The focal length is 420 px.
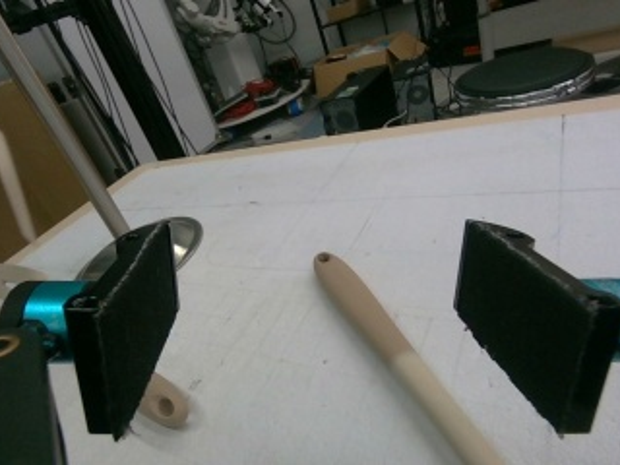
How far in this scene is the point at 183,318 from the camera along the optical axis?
0.315 m

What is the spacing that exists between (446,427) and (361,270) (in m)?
0.136

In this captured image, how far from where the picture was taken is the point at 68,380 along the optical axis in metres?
0.295

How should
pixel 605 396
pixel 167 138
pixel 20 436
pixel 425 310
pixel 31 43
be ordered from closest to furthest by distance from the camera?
pixel 20 436, pixel 605 396, pixel 425 310, pixel 167 138, pixel 31 43

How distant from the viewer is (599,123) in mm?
366

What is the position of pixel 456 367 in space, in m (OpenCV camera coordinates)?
(0.072, 0.067, 0.216)

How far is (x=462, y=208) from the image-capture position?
0.325 meters

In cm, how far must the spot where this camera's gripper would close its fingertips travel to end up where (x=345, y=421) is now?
12.9

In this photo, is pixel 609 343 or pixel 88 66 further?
pixel 88 66

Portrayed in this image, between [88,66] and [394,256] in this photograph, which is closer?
[394,256]

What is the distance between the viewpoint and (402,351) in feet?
0.689

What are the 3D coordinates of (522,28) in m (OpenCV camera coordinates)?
(0.832, -0.808, 1.728)

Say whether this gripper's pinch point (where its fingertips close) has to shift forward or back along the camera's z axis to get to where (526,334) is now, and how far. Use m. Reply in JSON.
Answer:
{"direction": "back", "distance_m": 0.030}

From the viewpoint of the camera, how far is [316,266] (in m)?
0.297

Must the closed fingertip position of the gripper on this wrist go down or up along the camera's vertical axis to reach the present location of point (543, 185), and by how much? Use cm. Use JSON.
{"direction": "up", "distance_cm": 4.1}

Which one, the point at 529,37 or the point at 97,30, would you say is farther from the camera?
the point at 529,37

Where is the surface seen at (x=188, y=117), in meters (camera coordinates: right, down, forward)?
(-0.768, -0.729, 2.602)

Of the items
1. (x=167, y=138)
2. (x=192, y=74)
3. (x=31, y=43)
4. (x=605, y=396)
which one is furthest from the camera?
(x=192, y=74)

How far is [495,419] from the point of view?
0.190m

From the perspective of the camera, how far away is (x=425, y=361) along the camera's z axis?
224mm

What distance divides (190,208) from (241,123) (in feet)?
9.099

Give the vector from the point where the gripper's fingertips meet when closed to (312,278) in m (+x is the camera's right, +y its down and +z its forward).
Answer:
(0.003, 0.027, 0.197)

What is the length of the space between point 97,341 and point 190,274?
31.3 cm

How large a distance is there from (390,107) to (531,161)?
169.5 cm

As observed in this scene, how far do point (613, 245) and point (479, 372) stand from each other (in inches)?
4.58

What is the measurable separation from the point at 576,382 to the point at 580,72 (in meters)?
1.184

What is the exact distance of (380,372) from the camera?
0.225 m
